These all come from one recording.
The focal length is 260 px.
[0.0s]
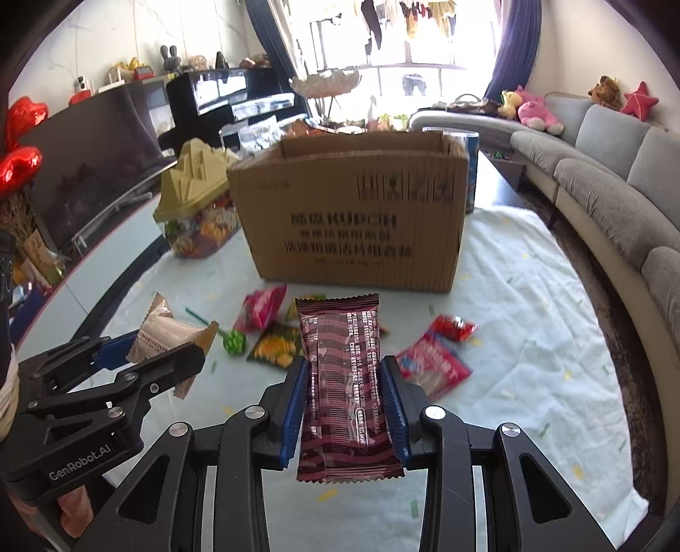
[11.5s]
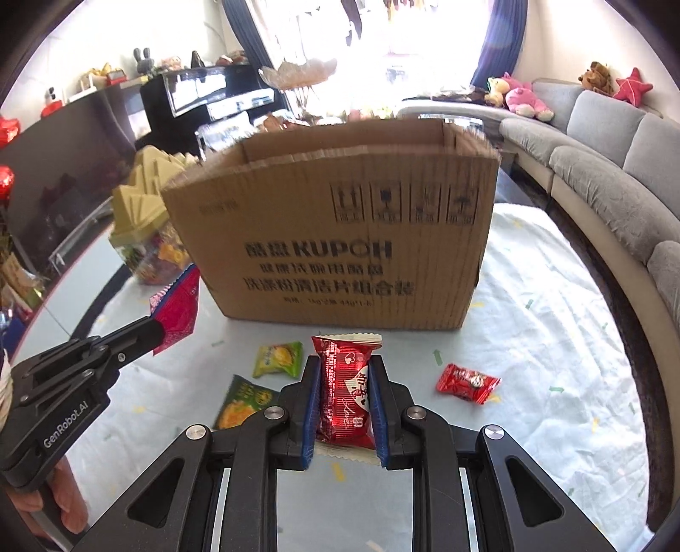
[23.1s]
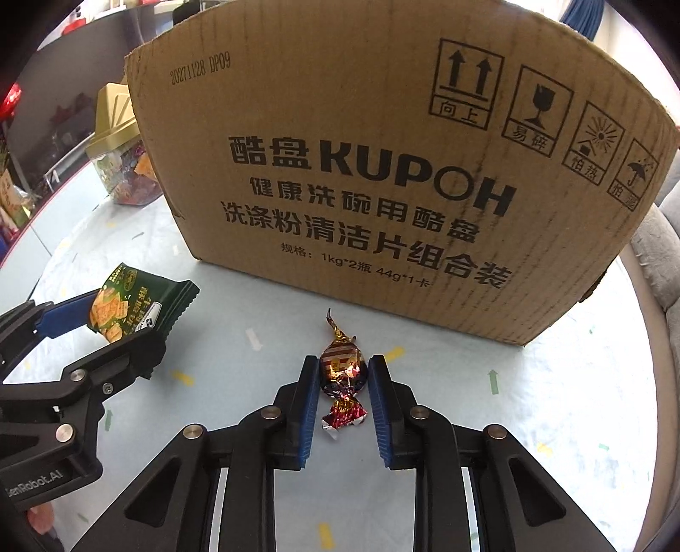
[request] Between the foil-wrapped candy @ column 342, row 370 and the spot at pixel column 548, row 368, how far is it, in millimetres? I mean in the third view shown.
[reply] 132 millimetres
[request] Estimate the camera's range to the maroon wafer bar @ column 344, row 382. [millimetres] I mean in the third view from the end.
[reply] The camera is 107 millimetres from the maroon wafer bar @ column 344, row 382.
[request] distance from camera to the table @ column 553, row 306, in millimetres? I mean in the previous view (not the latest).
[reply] About 207 millimetres from the camera.
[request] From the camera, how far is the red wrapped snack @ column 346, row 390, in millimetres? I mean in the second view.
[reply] 105 millimetres from the camera.
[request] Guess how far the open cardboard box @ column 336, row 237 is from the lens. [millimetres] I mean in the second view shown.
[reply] Close to 159 millimetres.
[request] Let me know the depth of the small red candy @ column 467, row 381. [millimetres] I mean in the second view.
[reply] Around 162 millimetres.
